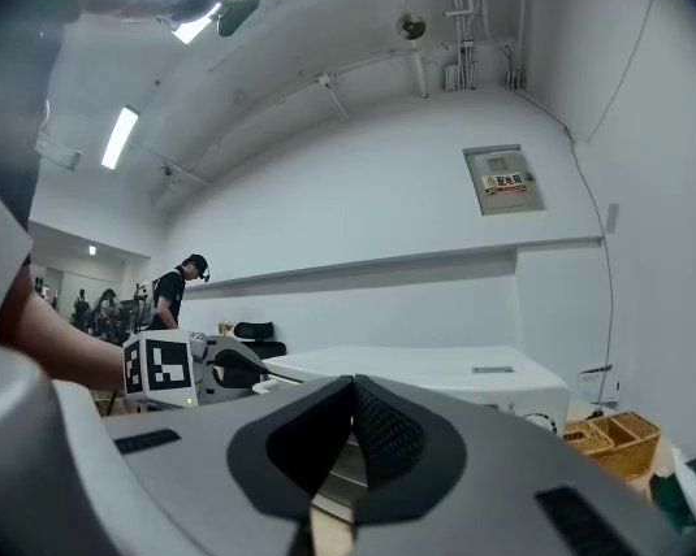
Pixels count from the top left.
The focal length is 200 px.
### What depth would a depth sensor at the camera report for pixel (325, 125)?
The range from the camera to pixel (325, 125) is 1.772 metres.

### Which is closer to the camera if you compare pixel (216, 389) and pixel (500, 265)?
Between pixel (216, 389) and pixel (500, 265), the one closer to the camera is pixel (216, 389).

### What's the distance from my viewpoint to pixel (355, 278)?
The z-distance from the camera to pixel (355, 278) is 1.477 metres.

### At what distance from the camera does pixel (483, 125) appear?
The distance from the camera to pixel (483, 125) is 1.124 metres.

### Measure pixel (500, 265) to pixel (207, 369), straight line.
Straight-line distance, pixel (500, 265) to pixel (207, 369): 1.481 metres.

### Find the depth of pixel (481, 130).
As far as I can tell, pixel (481, 130) is 1.124 metres from the camera.

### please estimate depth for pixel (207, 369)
The estimated depth of pixel (207, 369) from the camera is 0.212 metres.

